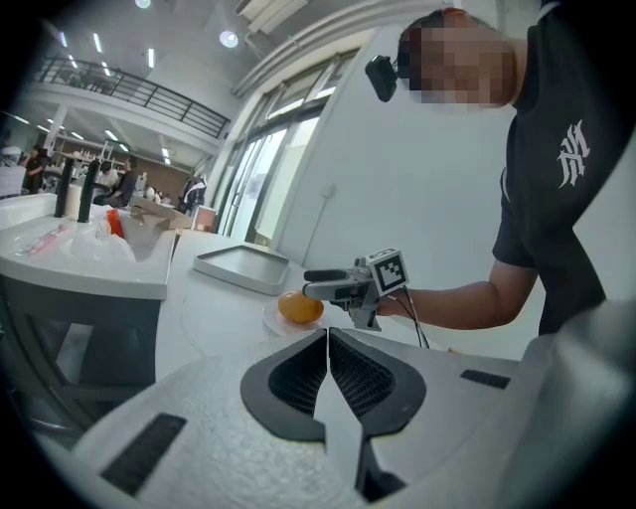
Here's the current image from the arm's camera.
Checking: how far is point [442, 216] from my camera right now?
21.6 in.
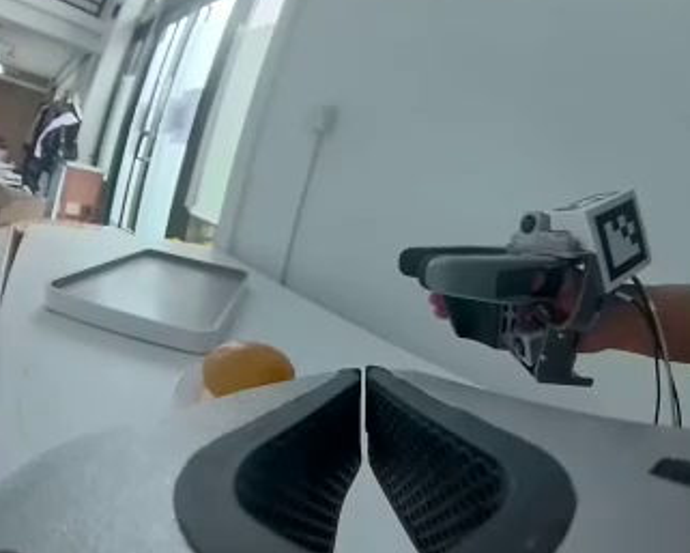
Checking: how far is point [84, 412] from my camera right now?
9.8 in.
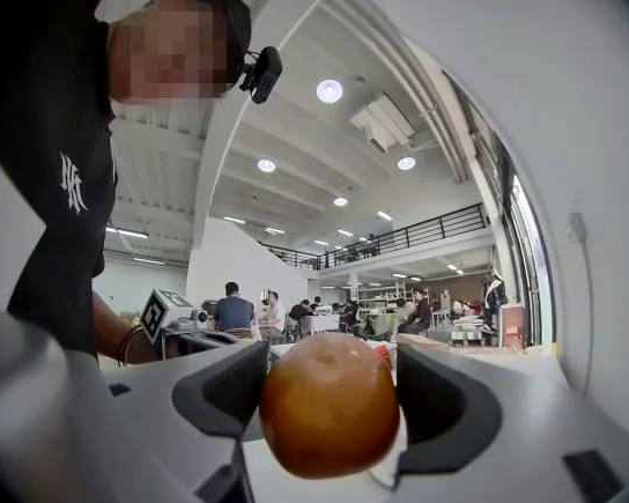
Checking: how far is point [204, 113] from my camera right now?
48.7 in.
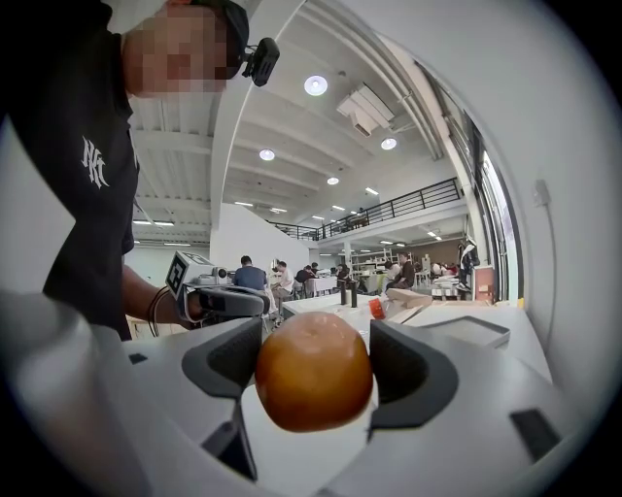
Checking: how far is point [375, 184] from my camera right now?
222.3 in.
